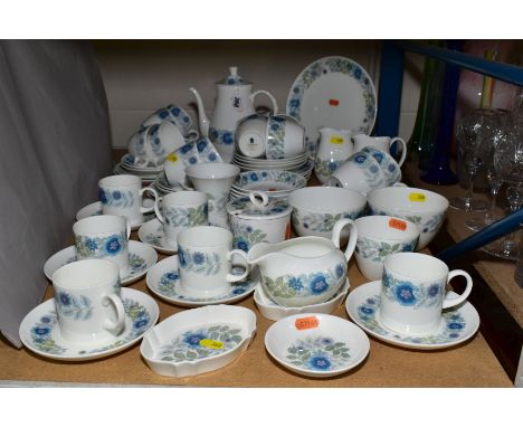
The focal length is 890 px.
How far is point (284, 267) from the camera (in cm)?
106.2
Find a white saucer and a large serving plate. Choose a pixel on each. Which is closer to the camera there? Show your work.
White saucer: pixel (62, 349), depth ≈ 102.6 cm
Large serving plate: pixel (332, 97), depth ≈ 160.5 cm
Compare the depths: 102.6 < 160.5
Closer: white saucer
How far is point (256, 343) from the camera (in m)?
1.043
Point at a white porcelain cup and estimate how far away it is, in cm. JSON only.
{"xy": [417, 292], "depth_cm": 103.3}
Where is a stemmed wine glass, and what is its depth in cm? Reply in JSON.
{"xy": [475, 150], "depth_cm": 137.2}
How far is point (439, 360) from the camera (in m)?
1.018
